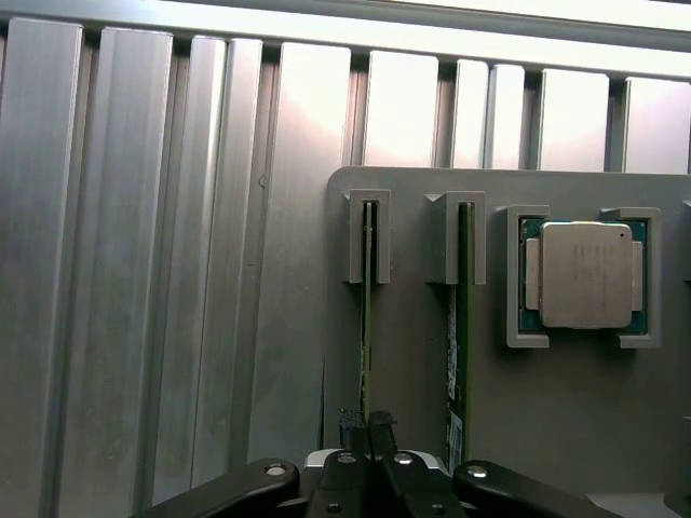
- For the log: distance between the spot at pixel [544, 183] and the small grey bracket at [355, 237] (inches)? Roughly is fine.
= 4
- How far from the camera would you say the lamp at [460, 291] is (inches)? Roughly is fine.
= no lamp in view
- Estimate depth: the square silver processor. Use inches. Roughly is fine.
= 7
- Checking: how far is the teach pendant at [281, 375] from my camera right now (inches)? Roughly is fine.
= not in the image
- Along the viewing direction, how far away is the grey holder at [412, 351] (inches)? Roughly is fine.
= 7
